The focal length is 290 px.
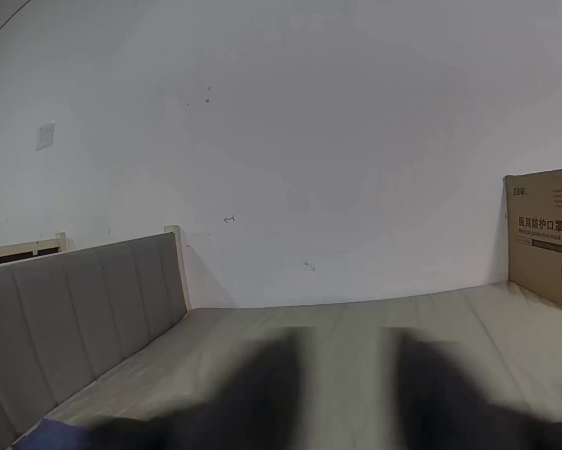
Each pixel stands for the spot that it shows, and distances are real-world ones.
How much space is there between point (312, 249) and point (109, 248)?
78.0 centimetres

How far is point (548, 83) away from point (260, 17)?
152.5 cm

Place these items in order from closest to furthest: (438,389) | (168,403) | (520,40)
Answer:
(438,389)
(168,403)
(520,40)

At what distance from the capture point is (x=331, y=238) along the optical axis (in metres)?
1.174

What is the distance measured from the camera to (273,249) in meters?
1.225

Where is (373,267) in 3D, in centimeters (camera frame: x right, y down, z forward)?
(38.4, 18.3, 114.9)

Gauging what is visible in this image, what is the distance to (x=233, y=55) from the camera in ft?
3.908

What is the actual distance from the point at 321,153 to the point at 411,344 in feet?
2.654

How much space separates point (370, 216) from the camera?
3.732 feet

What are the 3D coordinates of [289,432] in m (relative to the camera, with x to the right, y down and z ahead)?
(-0.007, 0.397, 0.462)

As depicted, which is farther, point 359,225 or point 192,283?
point 192,283

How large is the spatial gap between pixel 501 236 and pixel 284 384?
3.663ft

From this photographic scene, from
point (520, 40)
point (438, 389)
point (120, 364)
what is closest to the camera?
point (438, 389)

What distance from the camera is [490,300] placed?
0.868 m

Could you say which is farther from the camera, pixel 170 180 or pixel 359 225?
pixel 170 180

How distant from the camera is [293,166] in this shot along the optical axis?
1.181m

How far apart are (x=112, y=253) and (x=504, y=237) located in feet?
5.138

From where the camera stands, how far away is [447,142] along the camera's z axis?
1.043 m

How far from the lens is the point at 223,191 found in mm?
1245

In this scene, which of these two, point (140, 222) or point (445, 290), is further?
point (140, 222)

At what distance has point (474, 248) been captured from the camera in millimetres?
1054

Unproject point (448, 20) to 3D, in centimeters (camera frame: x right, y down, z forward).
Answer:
(75.8, -100.7, 97.0)

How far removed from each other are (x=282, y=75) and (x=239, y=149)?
0.382 m
